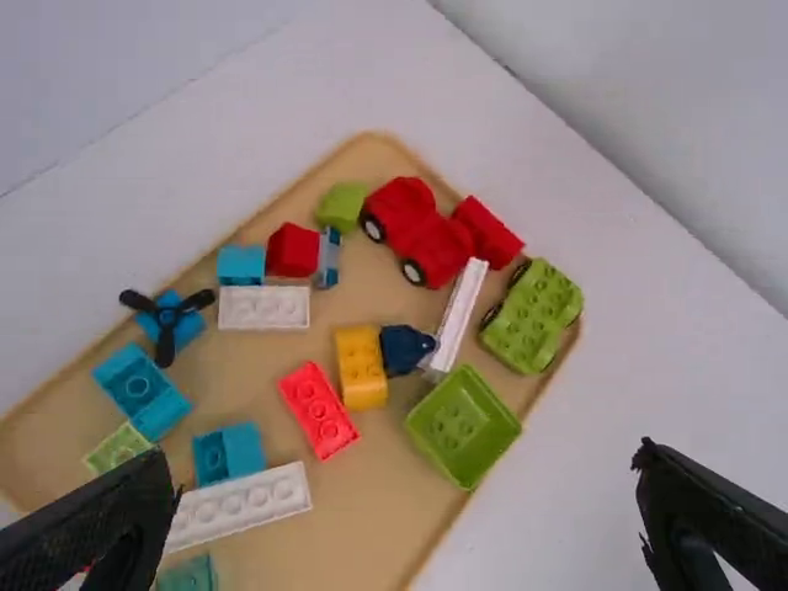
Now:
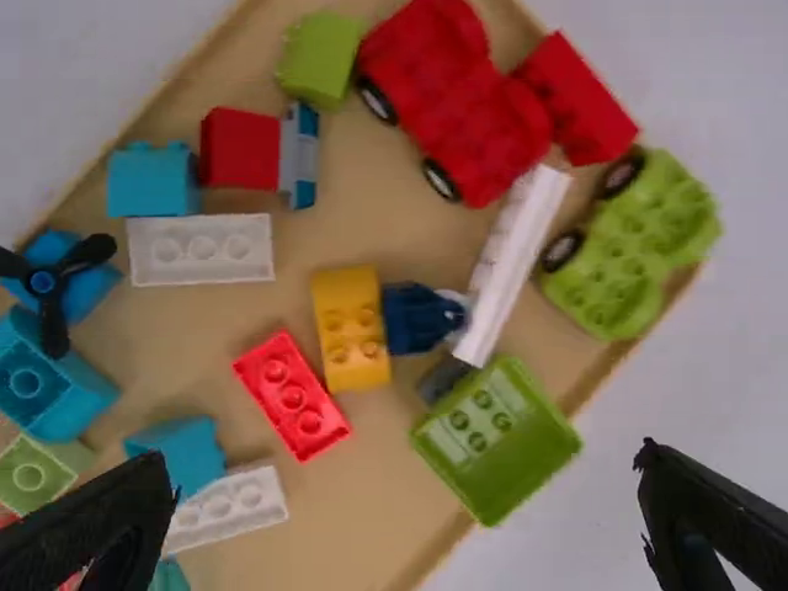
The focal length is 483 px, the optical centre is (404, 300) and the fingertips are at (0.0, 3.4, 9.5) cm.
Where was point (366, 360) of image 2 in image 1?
[372, 376]
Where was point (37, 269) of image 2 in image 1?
[165, 308]
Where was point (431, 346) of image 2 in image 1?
[413, 368]
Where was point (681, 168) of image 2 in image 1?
[553, 267]
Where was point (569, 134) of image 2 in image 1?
[485, 249]
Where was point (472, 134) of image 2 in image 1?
[430, 245]
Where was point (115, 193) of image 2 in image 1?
[221, 263]
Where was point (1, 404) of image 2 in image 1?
[118, 399]
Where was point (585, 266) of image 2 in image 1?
[506, 321]
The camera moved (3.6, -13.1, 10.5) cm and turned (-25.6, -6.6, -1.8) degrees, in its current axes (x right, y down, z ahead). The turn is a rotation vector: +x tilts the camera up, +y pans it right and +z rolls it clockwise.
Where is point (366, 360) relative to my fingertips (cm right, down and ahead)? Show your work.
In image 1: (372, 376)
Lens distortion: small
Corrected for the turn = (372, 376) rotated by (25.6, 6.6, 1.8) degrees = (430, 155)
Shift in y = 155 - 360 = -205 px
Pixels from centre = 155 - 300 = -145 px
Depth = (focal length · move down - pixels from centre · move ahead) / shift = (483 · (-13.1) - (-145) · 10.5) / (-205) = (-6327.3 - (-1522.5)) / (-205) = -4804.8 / (-205) = 23.4 cm
Right of the camera = (x - centre x) · depth / focal length = (366 - 404) · 23.4 / 483 = -1.8 cm
Down from the camera = (y - centre y) · depth / focal length = (360 - 300) · 23.4 / 483 = 2.9 cm
From the fingertips = (right, down, depth) - fingertips = (-1.8, 2.9, 23.4) - (0.0, 3.4, 9.5) = (-1.8, -0.5, 13.9) cm
Would closing now pinch that exact spot? no
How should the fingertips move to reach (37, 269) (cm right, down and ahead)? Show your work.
In image 1: (165, 308)
Lens distortion: small
Corrected for the turn = (165, 308) rotated by (25.6, 6.6, 1.8) degrees = (215, 76)
Shift in y = 76 - 269 = -193 px
Pixels from centre = 76 - 300 = -224 px
Depth = (focal length · move down - pixels from centre · move ahead) / shift = (483 · (-13.1) - (-224) · 10.5) / (-193) = (-6327.3 - (-2352)) / (-193) = -3975.3 / (-193) = 20.6 cm
Right of the camera ≈ -15.9 cm
Down from the camera ≈ -1.3 cm
From the fingertips = (right, down, depth) - fingertips = (-15.9, -1.3, 20.6) - (0.0, 3.4, 9.5) = (-15.9, -4.7, 11.1) cm
Would closing now pinch that exact spot? no
